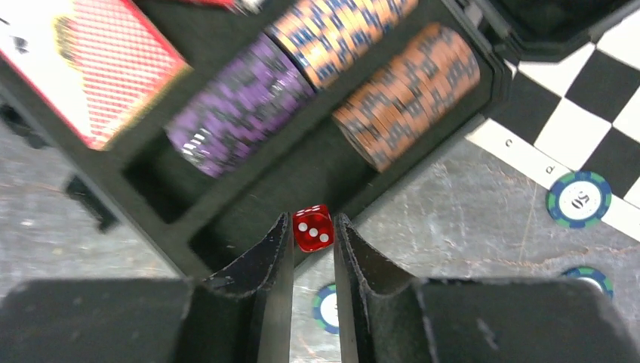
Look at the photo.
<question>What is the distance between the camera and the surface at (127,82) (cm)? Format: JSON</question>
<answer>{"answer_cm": 16.0}</answer>
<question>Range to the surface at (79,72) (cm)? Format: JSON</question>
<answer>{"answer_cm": 16.0}</answer>
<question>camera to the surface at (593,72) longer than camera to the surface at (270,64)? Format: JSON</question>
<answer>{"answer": true}</answer>
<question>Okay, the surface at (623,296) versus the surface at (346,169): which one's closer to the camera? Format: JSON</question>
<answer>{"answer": "surface at (346,169)"}</answer>
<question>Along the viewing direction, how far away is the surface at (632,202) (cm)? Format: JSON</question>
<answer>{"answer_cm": 22.0}</answer>
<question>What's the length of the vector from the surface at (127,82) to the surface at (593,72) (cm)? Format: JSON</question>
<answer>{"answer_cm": 27.9}</answer>
